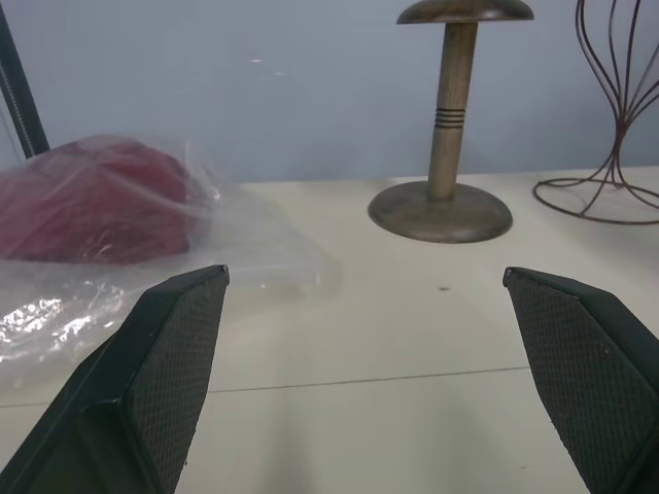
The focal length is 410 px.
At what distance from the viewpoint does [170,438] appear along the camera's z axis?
0.068m

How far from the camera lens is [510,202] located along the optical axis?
516 mm

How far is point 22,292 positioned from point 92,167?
0.373 ft

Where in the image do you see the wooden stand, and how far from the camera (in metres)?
[444, 196], 0.471 metres

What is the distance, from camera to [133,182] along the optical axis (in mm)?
334

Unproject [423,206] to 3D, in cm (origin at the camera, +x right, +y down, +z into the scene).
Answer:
(10.4, -5.0, 46.0)

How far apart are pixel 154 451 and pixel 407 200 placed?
44.1cm

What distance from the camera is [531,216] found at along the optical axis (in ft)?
1.562

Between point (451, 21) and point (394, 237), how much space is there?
8.17 inches

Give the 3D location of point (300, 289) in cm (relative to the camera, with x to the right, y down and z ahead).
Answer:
(-2.6, 3.3, 34.6)

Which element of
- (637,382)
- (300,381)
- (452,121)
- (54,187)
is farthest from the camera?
(452,121)

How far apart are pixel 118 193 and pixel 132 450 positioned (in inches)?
12.01

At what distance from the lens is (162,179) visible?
356 millimetres

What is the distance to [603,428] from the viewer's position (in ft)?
0.219

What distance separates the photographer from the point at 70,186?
316 millimetres

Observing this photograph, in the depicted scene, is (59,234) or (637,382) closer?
(637,382)

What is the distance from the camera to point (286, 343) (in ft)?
0.937
